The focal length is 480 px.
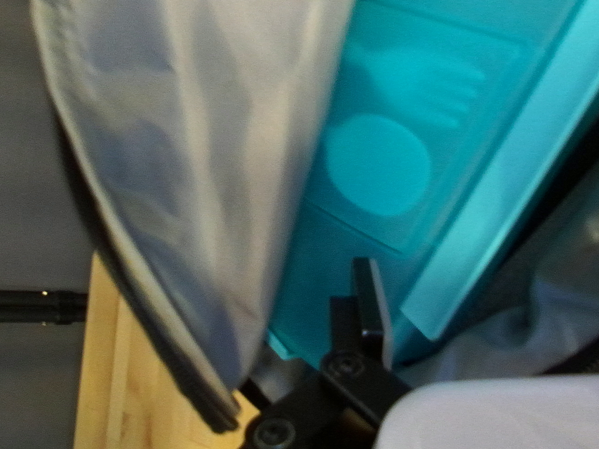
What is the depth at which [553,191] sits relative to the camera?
0.19m

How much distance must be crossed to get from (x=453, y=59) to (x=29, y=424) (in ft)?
2.33

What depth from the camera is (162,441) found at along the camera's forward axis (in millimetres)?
433

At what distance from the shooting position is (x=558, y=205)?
190 millimetres

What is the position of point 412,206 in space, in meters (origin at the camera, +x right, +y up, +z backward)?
(0.042, 0.007, -0.176)

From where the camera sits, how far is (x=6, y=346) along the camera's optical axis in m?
0.63

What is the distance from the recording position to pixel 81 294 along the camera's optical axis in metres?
0.71

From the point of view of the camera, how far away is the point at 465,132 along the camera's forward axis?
0.552ft

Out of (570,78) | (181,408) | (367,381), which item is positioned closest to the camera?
(367,381)

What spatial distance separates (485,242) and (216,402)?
10.3cm

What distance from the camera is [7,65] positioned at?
0.66 m

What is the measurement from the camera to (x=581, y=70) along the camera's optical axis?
0.15 meters

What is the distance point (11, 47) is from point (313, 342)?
0.68 m

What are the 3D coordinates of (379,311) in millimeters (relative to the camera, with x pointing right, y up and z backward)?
(20, -21, -117)

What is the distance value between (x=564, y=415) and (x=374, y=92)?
0.15 meters

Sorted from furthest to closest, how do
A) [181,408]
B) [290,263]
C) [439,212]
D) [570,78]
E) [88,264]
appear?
[88,264], [181,408], [290,263], [439,212], [570,78]

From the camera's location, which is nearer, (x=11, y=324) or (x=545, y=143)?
(x=545, y=143)

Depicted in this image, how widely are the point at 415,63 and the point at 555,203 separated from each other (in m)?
0.08

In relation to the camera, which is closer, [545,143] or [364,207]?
[545,143]

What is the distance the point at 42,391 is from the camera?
25.94 inches

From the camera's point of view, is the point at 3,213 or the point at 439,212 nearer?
the point at 439,212

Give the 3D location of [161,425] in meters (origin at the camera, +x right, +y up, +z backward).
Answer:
(-0.126, -0.184, -0.436)

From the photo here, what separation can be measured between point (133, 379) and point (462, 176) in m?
0.42
